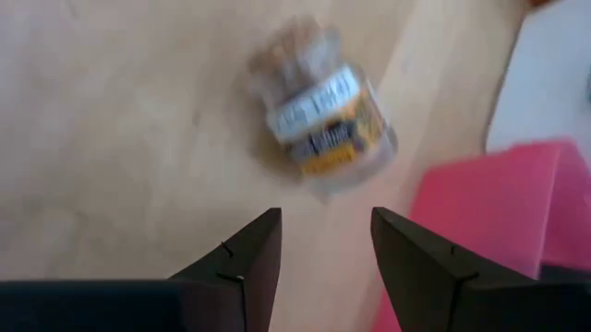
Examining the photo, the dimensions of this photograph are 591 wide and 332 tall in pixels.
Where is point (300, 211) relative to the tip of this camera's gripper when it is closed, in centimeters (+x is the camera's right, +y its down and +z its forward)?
(-0.9, 0.2, 3.0)

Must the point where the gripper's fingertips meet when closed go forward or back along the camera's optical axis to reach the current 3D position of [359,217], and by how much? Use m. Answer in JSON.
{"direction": "forward", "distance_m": 0.051}

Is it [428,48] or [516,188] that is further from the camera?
[428,48]

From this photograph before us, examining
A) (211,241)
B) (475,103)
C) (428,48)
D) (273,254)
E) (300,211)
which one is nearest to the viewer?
(273,254)

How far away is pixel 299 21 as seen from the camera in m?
0.143

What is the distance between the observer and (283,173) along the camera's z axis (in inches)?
5.33

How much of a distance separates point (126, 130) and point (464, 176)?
159 millimetres

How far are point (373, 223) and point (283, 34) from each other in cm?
9.4

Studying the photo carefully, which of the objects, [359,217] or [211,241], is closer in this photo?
[211,241]

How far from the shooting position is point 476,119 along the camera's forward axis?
232 mm

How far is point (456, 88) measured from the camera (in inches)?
8.59

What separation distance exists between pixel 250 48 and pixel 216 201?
6.7 cm

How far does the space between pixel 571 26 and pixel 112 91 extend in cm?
30.8

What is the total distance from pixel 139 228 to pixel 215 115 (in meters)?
0.050

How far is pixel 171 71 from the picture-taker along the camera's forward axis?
4.36 inches

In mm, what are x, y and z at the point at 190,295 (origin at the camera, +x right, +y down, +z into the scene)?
(-13, 16, 37)

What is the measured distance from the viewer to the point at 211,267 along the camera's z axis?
0.063 metres

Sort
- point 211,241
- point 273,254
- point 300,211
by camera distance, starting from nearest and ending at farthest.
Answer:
point 273,254 → point 211,241 → point 300,211

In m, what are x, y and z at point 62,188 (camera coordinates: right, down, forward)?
(-0.073, 0.007, 0.092)

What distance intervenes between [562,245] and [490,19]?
18.9 centimetres

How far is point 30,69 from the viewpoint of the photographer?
0.089 m

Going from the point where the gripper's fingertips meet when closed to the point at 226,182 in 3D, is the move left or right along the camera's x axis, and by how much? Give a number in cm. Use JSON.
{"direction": "left", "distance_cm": 3.9}

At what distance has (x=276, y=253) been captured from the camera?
0.091 meters

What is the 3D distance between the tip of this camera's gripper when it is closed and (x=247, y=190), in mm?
36

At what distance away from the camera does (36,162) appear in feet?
0.290

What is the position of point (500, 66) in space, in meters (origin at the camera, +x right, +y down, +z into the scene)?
(0.177, -0.087, 0.258)

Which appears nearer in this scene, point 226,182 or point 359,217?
point 226,182
